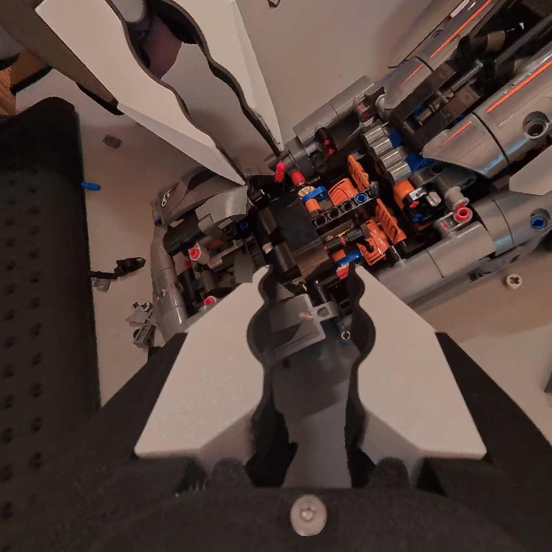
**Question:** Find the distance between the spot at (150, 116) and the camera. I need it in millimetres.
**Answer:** It's roughly 161 mm from the lens.

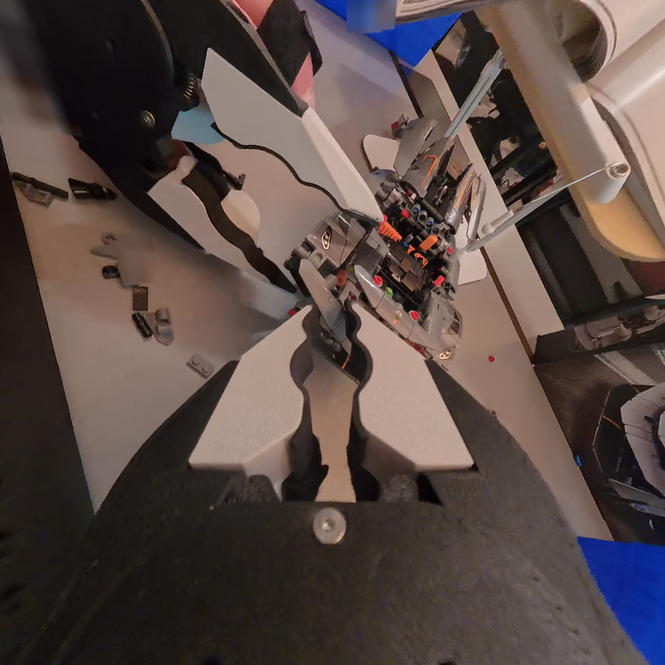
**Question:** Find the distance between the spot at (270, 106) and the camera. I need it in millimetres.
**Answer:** It's roughly 118 mm from the lens.

